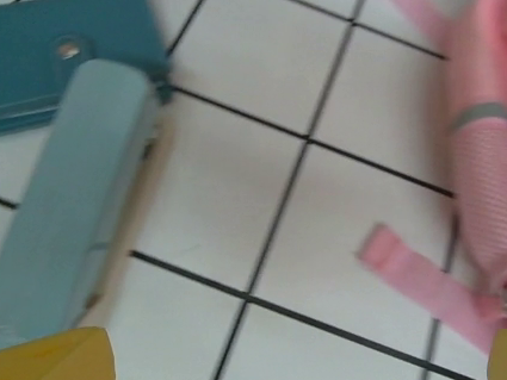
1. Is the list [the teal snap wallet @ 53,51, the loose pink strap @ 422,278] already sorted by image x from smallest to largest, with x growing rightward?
yes
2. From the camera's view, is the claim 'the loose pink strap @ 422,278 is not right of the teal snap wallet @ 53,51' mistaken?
yes
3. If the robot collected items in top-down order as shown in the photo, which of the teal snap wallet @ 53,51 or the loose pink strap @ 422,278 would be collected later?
the loose pink strap
